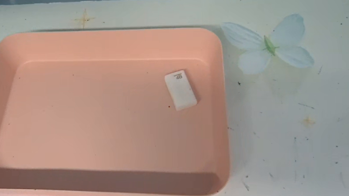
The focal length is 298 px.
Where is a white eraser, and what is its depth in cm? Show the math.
Position in the image: (181, 90)
Edges: (173, 72), (187, 108)
Span in the image = √((187 - 173)² + (108 - 72)²) = 39 px
Physical span ≈ 4.8 cm
Depth = focal length · physical span / span in the image = 298 · 4.8 / 39 = 36.7 cm
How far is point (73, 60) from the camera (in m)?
0.408
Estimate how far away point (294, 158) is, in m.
0.322
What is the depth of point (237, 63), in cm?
38.2
